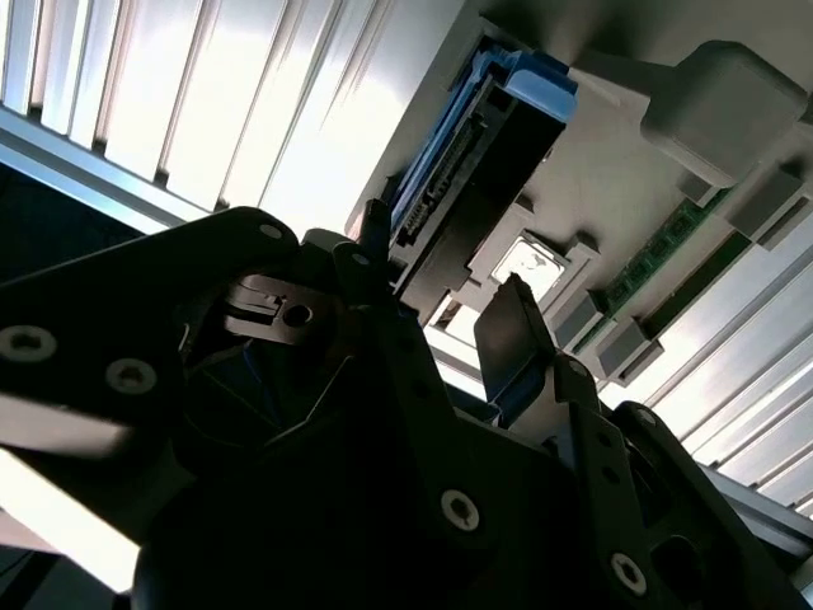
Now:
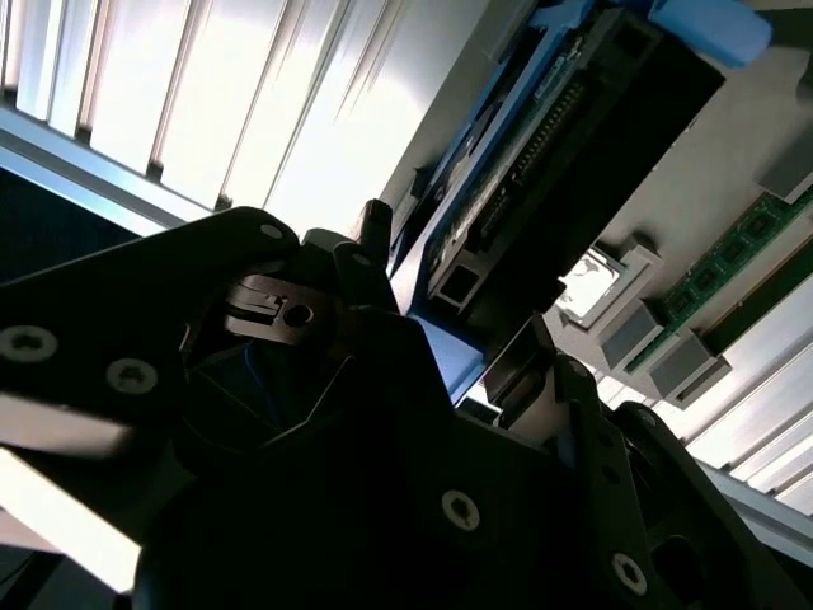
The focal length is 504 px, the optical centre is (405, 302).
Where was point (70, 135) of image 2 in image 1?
[87, 147]
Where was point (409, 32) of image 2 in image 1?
[379, 61]
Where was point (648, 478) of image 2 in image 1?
on the gripper
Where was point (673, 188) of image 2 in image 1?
[609, 194]
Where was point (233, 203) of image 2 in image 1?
[230, 205]
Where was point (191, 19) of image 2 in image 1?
[193, 49]
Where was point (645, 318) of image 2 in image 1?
[589, 306]
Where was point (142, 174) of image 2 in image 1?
[150, 181]
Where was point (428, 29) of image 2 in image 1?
[395, 59]
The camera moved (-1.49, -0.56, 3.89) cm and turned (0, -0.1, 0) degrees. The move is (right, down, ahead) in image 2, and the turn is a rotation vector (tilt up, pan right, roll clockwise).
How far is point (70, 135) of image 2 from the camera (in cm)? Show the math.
Match in image 1: (87, 147)
Lens distortion: small
With the camera's turn undone = (87, 147) rotated by (0, 0.1, 0) degrees = (88, 147)
Parallax in x = 88 - 70 = 18 px
Pixels from centre = 88 - 405 = -317 px
Depth = (focal length * move right - pixels from centre * move ahead) / parallax = (504 * (-1.49) - (-317) * 3.89) / 18 = (-750.96 - (-1233.13)) / 18 = 482.17 / 18 = 26.8 cm
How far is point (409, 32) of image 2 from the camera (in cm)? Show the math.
Match in image 1: (379, 61)
Lens distortion: small
With the camera's turn undone = (379, 61) rotated by (0, 0.1, 0) degrees = (380, 61)
Parallax in x = 380 - 409 = -29 px
Pixels from centre = 380 - 405 = -25 px
Depth = (focal length * move right - pixels from centre * move ahead) / parallax = (504 * (-1.49) - (-25) * 3.89) / (-29) = (-750.96 - (-97.25)) / (-29) = -653.71 / (-29) = 22.5 cm
